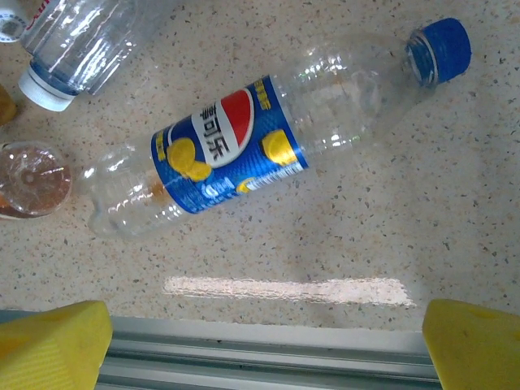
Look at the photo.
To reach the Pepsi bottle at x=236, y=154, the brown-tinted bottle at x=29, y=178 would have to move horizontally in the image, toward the right.
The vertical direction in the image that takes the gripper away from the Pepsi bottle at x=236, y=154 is down.
